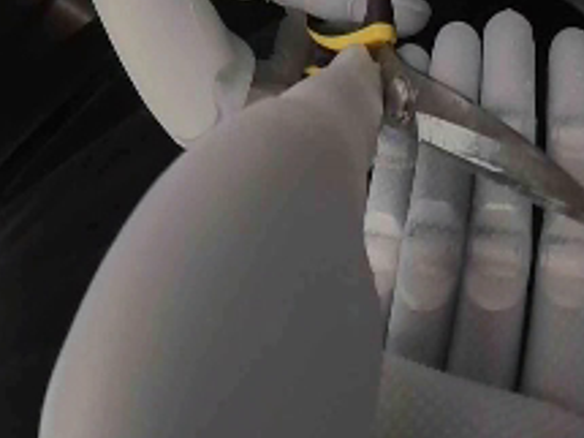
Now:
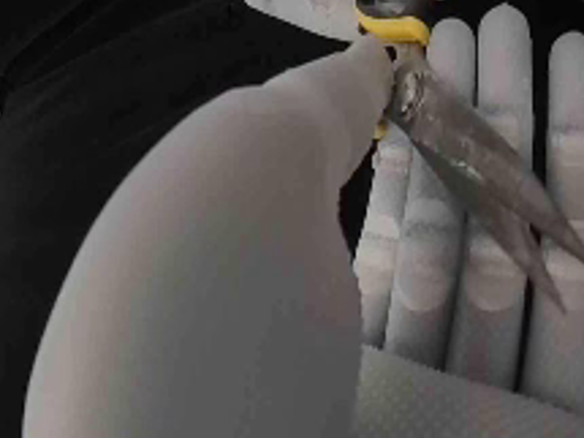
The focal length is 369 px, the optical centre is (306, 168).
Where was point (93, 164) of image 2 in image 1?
[71, 280]
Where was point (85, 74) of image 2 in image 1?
[54, 192]
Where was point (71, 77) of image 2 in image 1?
[41, 197]
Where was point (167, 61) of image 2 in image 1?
[133, 164]
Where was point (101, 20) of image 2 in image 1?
[65, 136]
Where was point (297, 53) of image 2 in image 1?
hidden
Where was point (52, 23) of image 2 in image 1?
[18, 146]
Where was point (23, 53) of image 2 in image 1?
out of view
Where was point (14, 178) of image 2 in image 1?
out of view
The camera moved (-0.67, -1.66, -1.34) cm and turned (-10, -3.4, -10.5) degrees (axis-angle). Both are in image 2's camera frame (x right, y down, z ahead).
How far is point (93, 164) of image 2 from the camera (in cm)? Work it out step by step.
Same point in image 1: (71, 280)
Lens distortion: too large to triangulate
Estimated depth ~ 78.0 cm
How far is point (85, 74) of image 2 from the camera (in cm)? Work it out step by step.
Same point in image 1: (54, 192)
Lens distortion: too large to triangulate
Estimated depth ~ 99.1 cm
